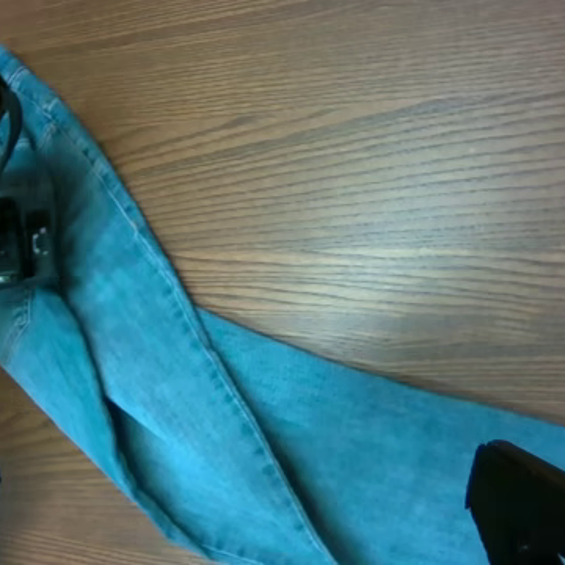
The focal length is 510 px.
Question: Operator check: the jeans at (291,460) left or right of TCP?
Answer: Right.

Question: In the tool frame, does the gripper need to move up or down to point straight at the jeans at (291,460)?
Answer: Down.

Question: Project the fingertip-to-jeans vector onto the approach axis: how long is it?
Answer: 0.260 metres.

